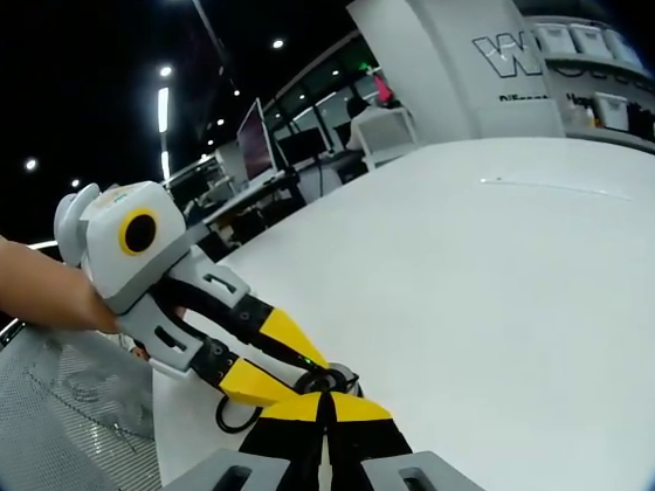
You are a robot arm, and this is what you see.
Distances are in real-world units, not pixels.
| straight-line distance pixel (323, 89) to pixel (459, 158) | 350.1 centimeters |
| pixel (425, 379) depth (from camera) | 12.2 centimeters |
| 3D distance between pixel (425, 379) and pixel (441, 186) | 39.1 centimeters |
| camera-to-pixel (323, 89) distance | 329.2 centimeters |
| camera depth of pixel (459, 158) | 58.9 centimeters |
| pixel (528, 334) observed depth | 11.1 centimeters |
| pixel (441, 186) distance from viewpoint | 42.4 centimeters |
